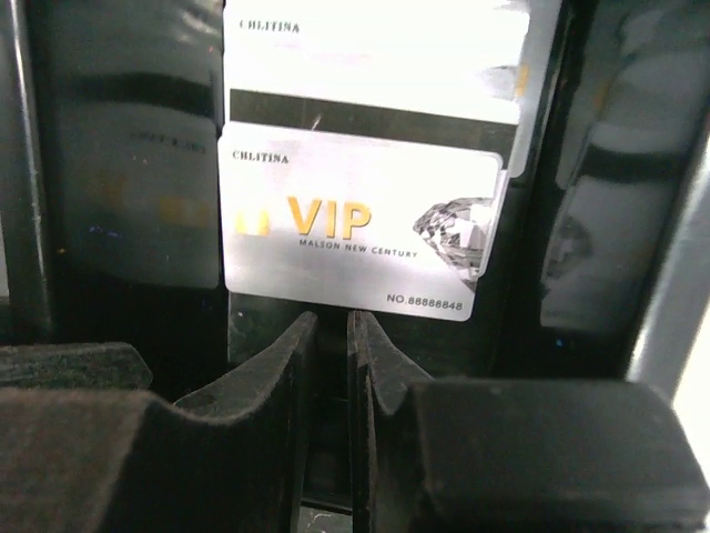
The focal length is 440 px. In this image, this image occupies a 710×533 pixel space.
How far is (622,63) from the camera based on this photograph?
0.086 m

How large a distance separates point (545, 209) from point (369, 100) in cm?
5.8

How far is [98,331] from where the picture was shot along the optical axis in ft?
0.332

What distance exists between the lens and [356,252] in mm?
142

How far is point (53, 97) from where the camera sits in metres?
0.081

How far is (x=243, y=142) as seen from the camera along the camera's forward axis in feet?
0.439

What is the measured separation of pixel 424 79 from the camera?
0.123 m

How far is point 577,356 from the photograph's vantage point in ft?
0.297

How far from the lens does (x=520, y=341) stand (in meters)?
0.125

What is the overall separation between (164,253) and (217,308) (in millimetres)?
35

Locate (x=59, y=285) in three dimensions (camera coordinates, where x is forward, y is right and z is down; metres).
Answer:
(0.090, -0.062, 0.003)

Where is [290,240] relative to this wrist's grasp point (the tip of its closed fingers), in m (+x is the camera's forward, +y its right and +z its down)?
(-0.006, -0.013, -0.027)

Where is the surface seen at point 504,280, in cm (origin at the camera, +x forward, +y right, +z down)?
(13.8, 4.7, 0.3)

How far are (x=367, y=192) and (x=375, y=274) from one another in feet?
0.089

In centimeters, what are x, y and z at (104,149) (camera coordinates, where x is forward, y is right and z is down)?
(9.4, -5.5, -2.6)

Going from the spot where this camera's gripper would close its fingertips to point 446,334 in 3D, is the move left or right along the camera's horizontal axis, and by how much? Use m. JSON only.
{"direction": "right", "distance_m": 0.039}

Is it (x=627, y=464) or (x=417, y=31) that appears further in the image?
(x=417, y=31)

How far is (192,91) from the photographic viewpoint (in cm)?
11.6

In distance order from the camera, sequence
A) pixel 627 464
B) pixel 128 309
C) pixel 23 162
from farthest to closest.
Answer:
pixel 128 309, pixel 23 162, pixel 627 464

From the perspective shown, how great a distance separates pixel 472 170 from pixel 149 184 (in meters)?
0.089

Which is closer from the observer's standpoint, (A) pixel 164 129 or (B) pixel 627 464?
(B) pixel 627 464

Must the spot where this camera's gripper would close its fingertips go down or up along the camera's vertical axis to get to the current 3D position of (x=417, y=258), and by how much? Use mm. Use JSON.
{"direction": "up", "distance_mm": 21}

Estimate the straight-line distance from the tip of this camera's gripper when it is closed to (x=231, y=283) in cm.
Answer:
3.7

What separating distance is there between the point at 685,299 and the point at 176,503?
75mm

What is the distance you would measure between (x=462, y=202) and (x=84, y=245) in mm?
100

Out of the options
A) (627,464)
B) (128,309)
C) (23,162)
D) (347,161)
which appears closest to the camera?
(627,464)
